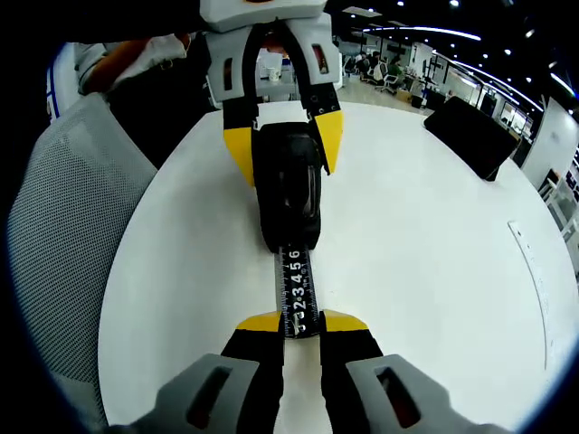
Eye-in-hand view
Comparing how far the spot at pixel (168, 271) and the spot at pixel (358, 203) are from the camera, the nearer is the spot at pixel (168, 271).
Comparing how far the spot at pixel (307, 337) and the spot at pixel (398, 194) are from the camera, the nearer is the spot at pixel (307, 337).
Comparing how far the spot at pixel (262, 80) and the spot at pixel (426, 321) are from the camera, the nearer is the spot at pixel (426, 321).
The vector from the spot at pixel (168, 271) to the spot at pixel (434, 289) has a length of 240 mm.
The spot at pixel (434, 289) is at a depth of 129 mm.
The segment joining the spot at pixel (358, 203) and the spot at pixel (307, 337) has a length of 139 mm.
